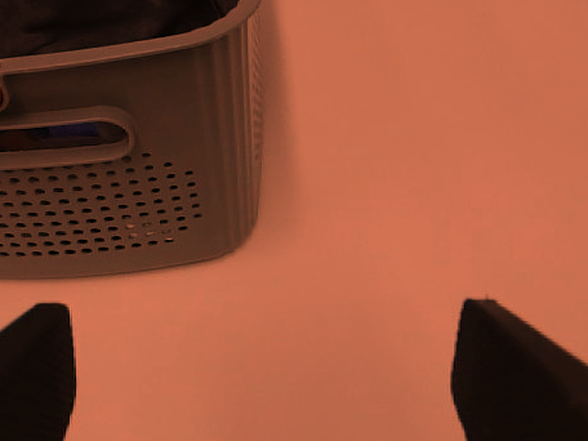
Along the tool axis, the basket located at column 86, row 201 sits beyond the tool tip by 23 cm.
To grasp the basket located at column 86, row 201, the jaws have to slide left.
